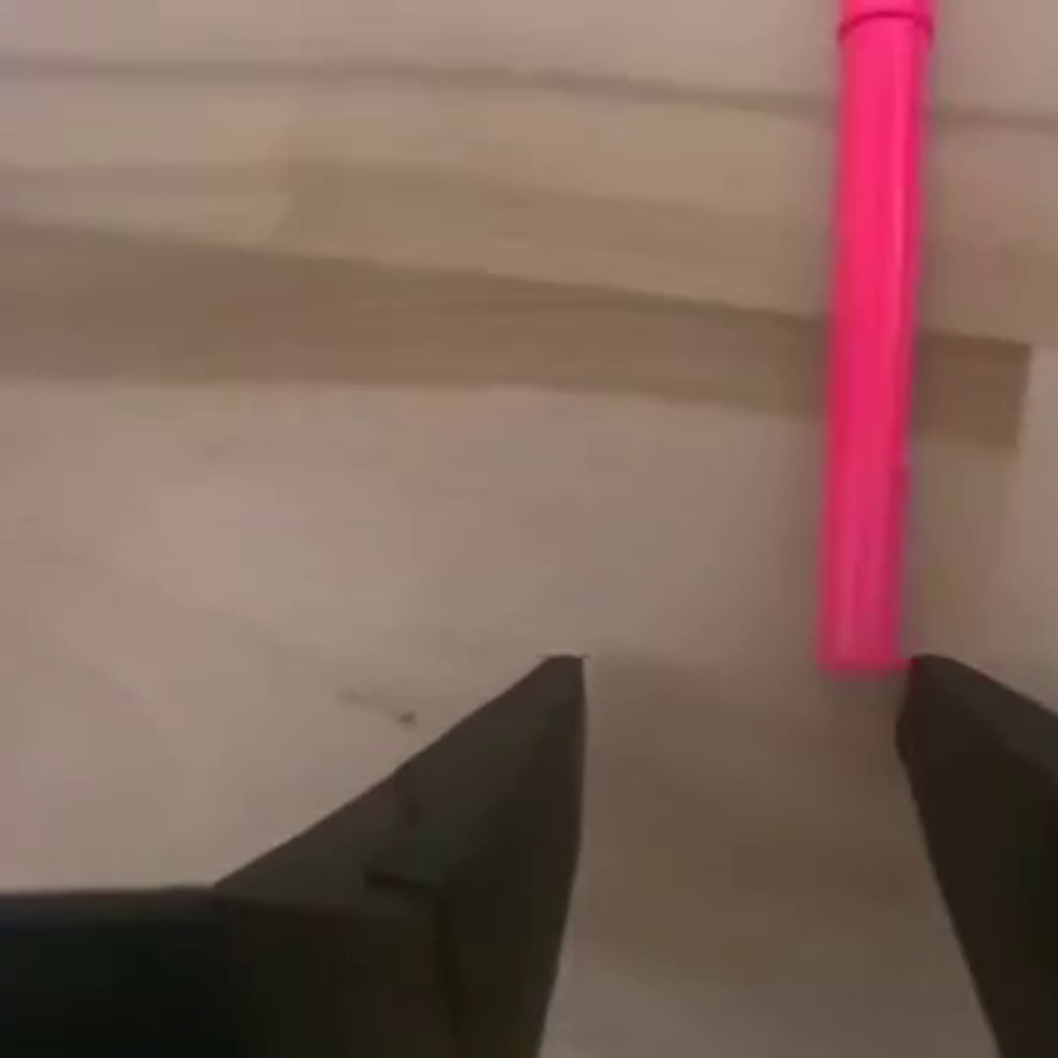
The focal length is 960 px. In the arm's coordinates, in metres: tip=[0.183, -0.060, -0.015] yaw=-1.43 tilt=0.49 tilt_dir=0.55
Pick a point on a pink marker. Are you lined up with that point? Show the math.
Pink marker: pixel (874, 321)
Spot straight below the gripper: (762, 695)
Error right in the picture ~ 0.014 m
Error up in the picture ~ 0.041 m
Picture right, in the arm's axes = (cos(yaw), sin(yaw)) = (cos(-1.43), sin(-1.43)) = (0.140, -0.990)
Picture up, in the arm's axes = (-sin(yaw), cos(yaw)) = (0.990, 0.140)
Move = error right * picture right + error up * picture up = 0.014 * (0.140, -0.990) + 0.041 * (0.990, 0.140) = (0.043, -0.008) m
Goal = tip + move = (0.183, -0.060) + (0.043, -0.008) = (0.226, -0.068) m
Distance to move = sqrt(0.043**2 + (-0.008)**2) = 0.044 m
Lined up (within 0.02 m)? 0.044 >= 0.02, so no
